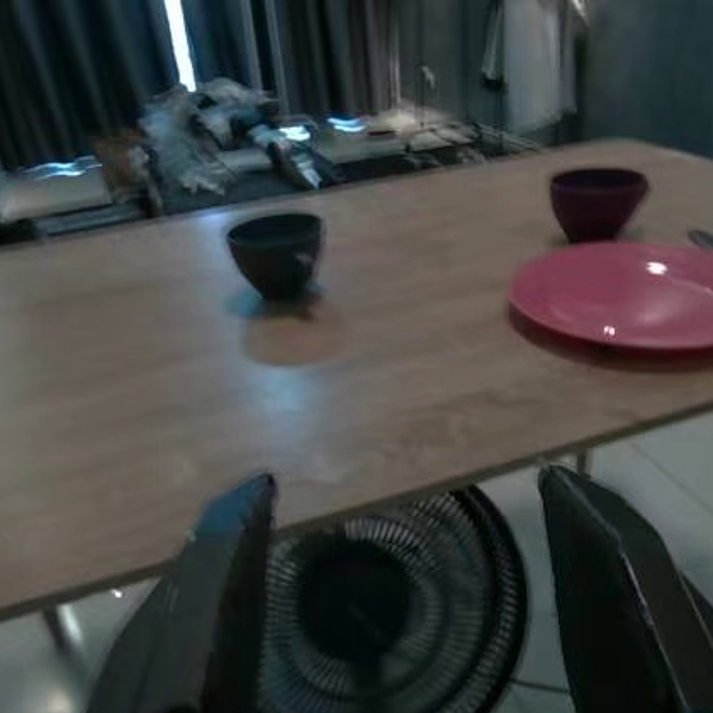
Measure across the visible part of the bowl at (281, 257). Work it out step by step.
True span ≈ 7.8 cm
Endpoints: (233, 257), (320, 257)
Span in the image = 320 - 233 = 87 px
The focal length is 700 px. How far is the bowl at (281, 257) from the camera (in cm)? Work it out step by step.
Distance from the camera = focal length * true span / span in the image = 700 * 7.8 / 87 = 62.8 cm
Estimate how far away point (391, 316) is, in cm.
60.6
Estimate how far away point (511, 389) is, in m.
0.485
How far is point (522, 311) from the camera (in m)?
0.555
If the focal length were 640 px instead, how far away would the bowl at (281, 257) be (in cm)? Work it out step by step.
Distance from the camera = focal length * true span / span in the image = 640 * 7.8 / 87 = 57.4 cm
